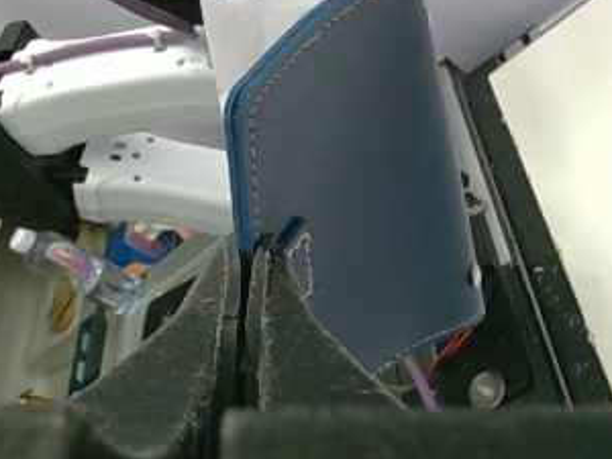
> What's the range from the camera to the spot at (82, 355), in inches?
About 99.4 in
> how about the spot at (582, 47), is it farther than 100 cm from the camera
No
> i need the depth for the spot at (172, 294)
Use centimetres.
About 97.9 cm
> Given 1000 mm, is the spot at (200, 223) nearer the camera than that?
Yes
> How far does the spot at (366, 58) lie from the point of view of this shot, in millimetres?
About 153 mm
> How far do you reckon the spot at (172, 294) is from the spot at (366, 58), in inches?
About 33.5 in
